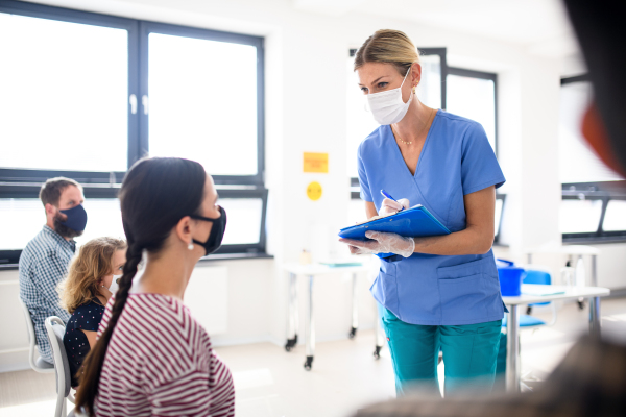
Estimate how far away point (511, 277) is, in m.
2.574
